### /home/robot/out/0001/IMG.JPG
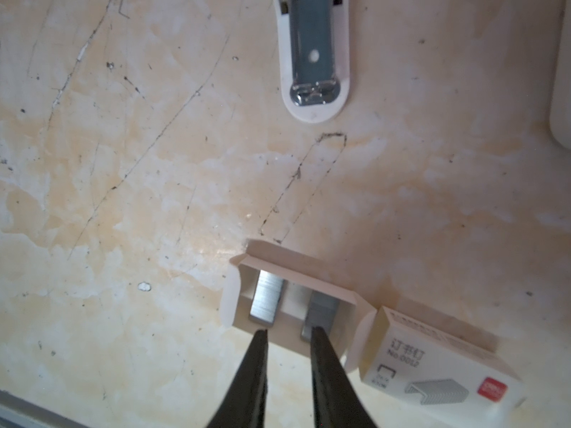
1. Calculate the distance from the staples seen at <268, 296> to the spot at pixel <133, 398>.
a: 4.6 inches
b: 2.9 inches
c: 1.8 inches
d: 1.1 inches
a
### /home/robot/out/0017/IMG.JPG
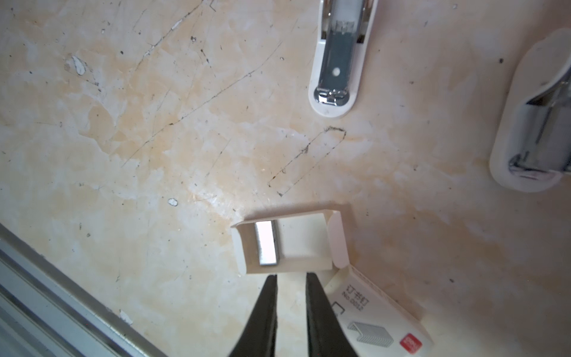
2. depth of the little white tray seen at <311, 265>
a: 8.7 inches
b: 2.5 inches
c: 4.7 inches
c
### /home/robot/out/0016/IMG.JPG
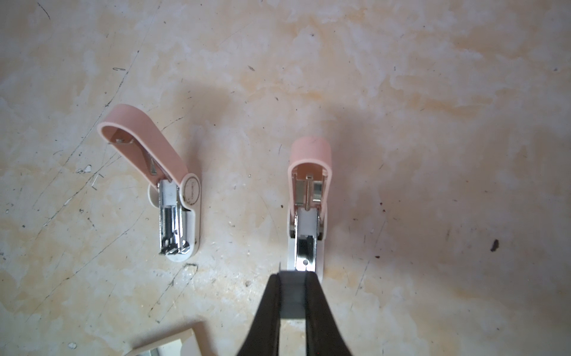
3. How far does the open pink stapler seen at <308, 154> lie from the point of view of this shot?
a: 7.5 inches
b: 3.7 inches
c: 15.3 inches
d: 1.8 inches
b
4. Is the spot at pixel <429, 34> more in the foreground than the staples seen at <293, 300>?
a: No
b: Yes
a
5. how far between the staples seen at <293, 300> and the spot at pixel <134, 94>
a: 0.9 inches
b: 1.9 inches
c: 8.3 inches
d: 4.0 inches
c
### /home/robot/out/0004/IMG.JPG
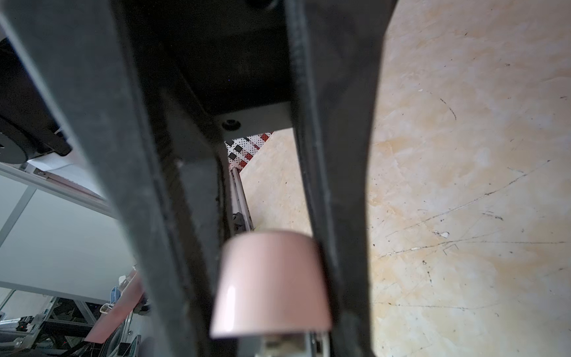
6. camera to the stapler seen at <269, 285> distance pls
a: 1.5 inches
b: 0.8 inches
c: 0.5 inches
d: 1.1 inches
a
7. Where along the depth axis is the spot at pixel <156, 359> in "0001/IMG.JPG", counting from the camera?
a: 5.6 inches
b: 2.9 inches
a
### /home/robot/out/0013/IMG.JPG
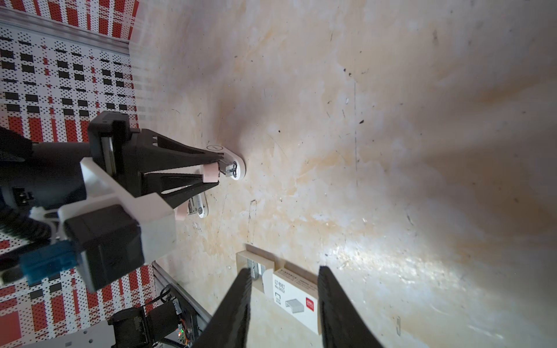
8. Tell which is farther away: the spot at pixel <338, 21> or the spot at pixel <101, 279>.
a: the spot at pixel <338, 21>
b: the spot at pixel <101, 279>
a
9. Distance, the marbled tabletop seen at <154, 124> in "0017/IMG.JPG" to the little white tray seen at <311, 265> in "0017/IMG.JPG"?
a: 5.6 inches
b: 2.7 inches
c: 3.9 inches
a
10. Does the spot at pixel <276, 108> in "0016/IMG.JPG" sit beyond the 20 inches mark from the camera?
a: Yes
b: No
b
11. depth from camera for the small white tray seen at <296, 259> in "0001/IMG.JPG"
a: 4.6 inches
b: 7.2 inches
a
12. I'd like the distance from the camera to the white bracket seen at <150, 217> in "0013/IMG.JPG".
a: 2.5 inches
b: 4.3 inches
b
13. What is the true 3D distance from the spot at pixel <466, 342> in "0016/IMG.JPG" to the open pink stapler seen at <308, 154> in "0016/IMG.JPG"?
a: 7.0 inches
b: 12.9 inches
a
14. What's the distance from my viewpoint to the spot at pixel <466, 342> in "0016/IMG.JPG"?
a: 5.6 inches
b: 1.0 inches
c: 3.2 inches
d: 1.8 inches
a
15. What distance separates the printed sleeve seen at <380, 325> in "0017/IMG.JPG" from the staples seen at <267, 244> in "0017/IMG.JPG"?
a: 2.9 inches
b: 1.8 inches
a
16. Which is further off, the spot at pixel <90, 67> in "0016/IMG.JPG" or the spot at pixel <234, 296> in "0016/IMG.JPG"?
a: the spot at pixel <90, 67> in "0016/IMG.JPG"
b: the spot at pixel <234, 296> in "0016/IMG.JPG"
a
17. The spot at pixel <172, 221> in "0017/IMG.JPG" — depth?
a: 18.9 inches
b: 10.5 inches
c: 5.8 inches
c
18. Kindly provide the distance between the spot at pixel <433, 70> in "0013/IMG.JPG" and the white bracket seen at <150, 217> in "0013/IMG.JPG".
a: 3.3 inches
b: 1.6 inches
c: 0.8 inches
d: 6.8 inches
d
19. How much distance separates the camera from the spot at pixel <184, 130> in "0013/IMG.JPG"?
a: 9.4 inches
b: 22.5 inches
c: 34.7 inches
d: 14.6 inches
d
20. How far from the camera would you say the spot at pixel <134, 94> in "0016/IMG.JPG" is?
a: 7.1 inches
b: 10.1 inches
a
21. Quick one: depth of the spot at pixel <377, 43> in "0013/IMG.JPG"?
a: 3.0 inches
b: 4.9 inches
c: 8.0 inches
b
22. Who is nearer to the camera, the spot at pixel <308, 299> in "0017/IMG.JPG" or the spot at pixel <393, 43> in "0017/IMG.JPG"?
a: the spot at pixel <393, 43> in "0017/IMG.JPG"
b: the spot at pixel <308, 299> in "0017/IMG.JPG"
b
